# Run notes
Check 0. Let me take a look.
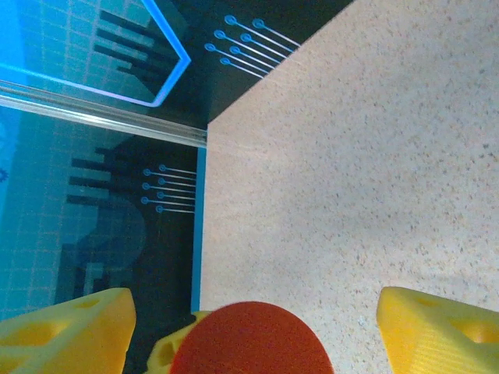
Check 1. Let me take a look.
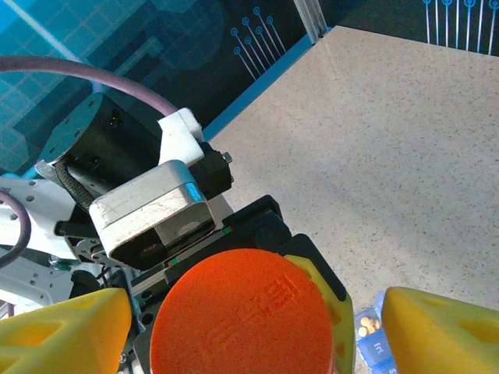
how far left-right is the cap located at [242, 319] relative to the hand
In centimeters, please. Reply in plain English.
Just about 0.3 cm left.
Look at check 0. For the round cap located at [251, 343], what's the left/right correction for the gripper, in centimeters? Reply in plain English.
Probably 0.1 cm left.
